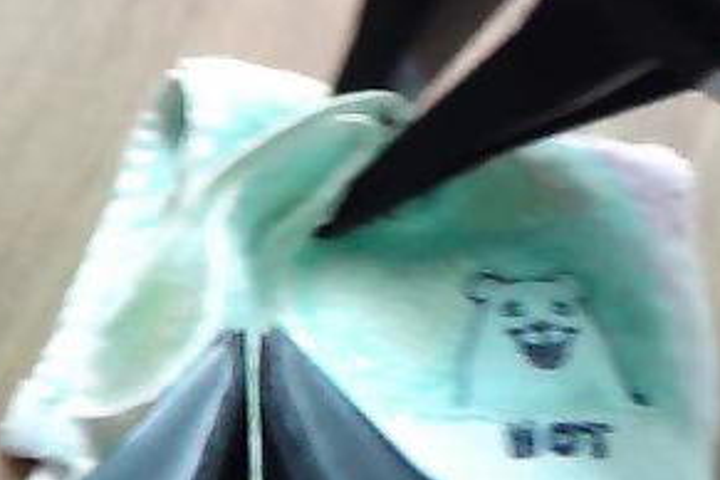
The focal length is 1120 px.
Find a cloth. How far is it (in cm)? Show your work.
Position in the image: (513, 325)
Edge pixels: (65, 297), (709, 343)
Apparent span = sqrt((709 - 65)^2 + (343 - 297)^2) = 646 px
Real span ≈ 12.6 cm
Depth = focal length * real span / apparent span = 1120 * 12.6 / 646 = 21.8 cm
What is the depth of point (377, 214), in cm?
22.2
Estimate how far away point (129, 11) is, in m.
0.271
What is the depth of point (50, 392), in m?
0.214
